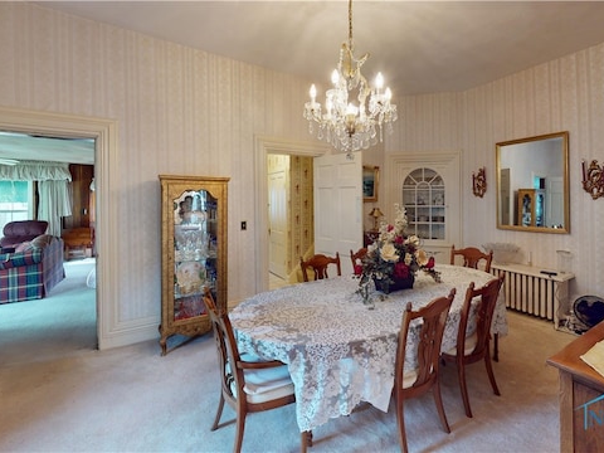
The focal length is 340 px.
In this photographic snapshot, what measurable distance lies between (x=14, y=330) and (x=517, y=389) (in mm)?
4803

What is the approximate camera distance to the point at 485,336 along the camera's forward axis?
7.47ft

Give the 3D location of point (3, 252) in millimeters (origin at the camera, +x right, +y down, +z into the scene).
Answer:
(-5084, 442, 6052)

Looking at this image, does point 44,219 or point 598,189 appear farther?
point 44,219

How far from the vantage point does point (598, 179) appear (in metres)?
3.40

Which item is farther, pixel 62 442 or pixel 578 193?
pixel 578 193

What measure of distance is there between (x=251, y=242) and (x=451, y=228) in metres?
2.91

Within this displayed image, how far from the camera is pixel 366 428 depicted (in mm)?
2046

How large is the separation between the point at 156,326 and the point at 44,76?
243 cm

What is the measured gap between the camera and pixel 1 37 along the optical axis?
279 centimetres

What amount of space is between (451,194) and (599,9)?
2564 mm

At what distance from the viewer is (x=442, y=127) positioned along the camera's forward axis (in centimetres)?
488

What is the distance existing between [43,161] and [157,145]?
7056mm

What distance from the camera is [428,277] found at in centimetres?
279

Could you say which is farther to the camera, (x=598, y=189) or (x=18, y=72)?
(x=598, y=189)

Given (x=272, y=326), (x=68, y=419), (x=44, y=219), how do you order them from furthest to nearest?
(x=44, y=219) → (x=68, y=419) → (x=272, y=326)

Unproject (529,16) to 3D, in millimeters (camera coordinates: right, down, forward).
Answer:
(1942, -1786, 2854)

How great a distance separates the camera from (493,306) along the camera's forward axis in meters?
2.28

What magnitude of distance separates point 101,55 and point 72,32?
25cm

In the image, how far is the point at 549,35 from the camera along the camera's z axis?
3189 mm

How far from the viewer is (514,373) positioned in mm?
2652

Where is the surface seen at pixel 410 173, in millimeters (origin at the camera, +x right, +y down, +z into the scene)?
(1651, -805, 5116)

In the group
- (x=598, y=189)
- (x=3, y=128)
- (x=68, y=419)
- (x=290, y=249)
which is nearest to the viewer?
(x=68, y=419)
